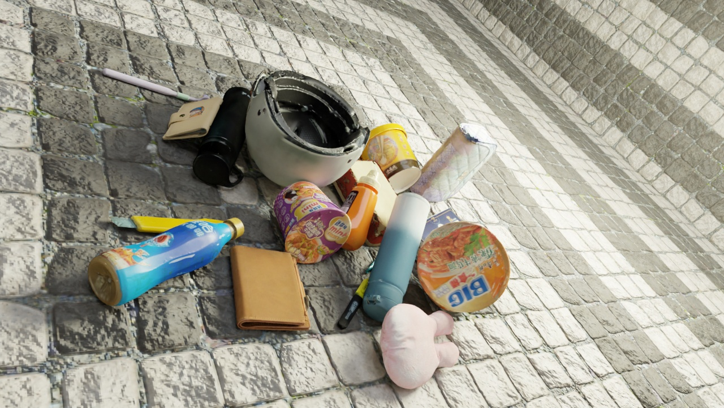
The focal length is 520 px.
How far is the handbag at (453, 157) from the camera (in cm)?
116.6
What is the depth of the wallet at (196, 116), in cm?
90.6
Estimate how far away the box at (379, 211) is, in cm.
98.5
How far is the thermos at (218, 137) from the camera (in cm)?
93.4
